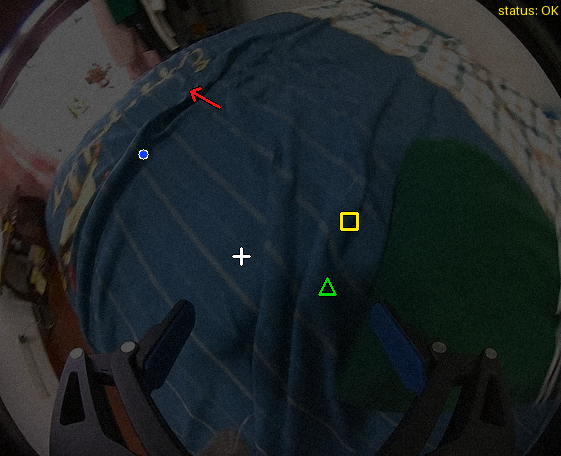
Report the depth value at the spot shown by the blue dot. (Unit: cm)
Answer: 25
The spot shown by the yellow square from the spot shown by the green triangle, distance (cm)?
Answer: 7
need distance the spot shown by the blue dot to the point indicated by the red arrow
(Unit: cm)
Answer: 14
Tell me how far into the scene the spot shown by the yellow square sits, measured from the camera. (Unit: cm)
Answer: 21
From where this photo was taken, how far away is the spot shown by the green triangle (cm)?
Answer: 19
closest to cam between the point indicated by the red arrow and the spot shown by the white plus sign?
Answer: spot shown by the white plus sign
